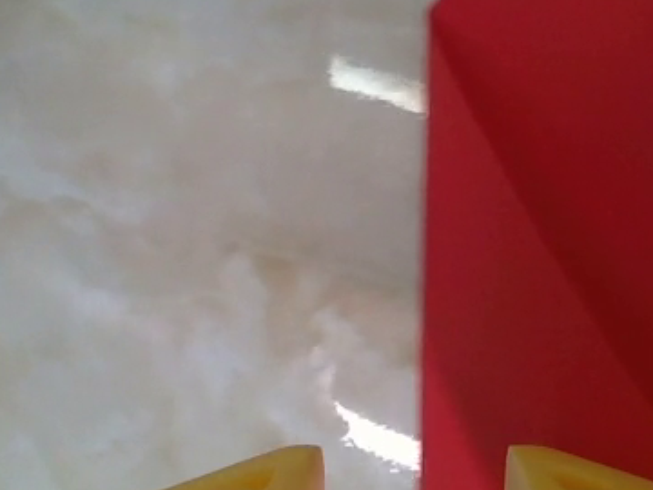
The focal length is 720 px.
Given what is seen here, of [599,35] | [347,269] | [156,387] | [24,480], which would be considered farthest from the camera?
[24,480]

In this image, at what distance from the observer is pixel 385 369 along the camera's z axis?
5.30 inches

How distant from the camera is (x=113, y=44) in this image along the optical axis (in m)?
0.151

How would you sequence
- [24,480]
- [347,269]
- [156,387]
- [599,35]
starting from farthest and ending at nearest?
[24,480]
[156,387]
[347,269]
[599,35]

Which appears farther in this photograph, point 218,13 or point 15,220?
point 15,220

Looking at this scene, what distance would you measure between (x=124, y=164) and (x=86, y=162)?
10 mm

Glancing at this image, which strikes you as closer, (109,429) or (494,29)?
(494,29)

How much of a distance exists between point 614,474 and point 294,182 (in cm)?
8.0

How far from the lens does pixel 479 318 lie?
12.3cm

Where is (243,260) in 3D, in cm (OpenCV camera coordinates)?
(-1.6, 0.3, 14.5)

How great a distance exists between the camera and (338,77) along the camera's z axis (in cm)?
13.0

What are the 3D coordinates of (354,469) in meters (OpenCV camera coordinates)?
(0.006, 0.043, 0.141)

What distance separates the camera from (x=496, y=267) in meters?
0.121

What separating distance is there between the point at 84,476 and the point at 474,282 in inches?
4.18

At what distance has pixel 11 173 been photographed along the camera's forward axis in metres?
0.169

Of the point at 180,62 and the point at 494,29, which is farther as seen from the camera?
the point at 180,62

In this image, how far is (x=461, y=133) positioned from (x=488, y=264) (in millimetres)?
23

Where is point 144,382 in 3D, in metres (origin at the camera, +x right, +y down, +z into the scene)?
(-0.039, 0.029, 0.161)

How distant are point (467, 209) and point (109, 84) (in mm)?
81

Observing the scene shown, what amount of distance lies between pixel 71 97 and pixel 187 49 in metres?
0.032

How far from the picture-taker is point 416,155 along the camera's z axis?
0.125 m

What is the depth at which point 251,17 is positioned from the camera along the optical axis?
0.136 m

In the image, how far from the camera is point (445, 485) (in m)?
0.130
